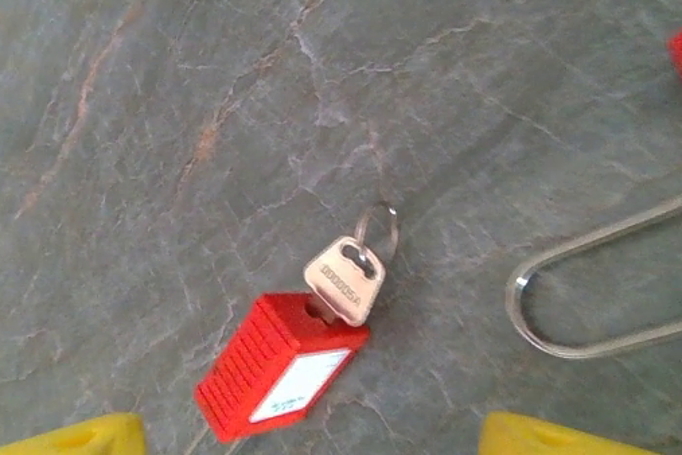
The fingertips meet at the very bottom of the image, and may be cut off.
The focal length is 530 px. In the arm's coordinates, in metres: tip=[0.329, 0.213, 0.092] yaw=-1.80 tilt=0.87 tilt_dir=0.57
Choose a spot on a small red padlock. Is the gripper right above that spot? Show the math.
Small red padlock: pixel (279, 366)
Going straight down, the gripper lands at: (479, 385)
Offset right in the image ≈ -0.043 m
Offset up in the image ≈ 0.005 m
Image right, in the arm's axes = (cos(yaw), sin(yaw)) = (cos(-1.80), sin(-1.80)) = (-0.227, -0.974)
Image up, in the arm's axes = (-sin(yaw), cos(yaw)) = (0.974, -0.227)
Move = offset right × image right + offset up × image up = -0.043 × (-0.227, -0.974) + 0.005 × (0.974, -0.227) = (0.015, 0.041) m
Goal = tip + move = (0.329, 0.213) + (0.015, 0.041) = (0.344, 0.254) m
Distance to move = √(0.015² + 0.041²) = 0.044 m
Lined up (within 0.02 m)? 0.044 ≥ 0.02, so no
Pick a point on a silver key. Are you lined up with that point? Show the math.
Silver key: pixel (345, 279)
Going straight down, the gripper lands at: (479, 385)
Offset right in the image ≈ -0.033 m
Offset up in the image ≈ 0.030 m
Image right, in the arm's axes = (cos(yaw), sin(yaw)) = (cos(-1.80), sin(-1.80)) = (-0.227, -0.974)
Image up, in the arm's axes = (-sin(yaw), cos(yaw)) = (0.974, -0.227)
Move = offset right × image right + offset up × image up = -0.033 × (-0.227, -0.974) + 0.030 × (0.974, -0.227) = (0.037, 0.025) m
Goal = tip + move = (0.329, 0.213) + (0.037, 0.025) = (0.366, 0.238) m
Distance to move = √(0.037² + 0.025²) = 0.045 m
Lined up (within 0.02 m)? 0.045 ≥ 0.02, so no
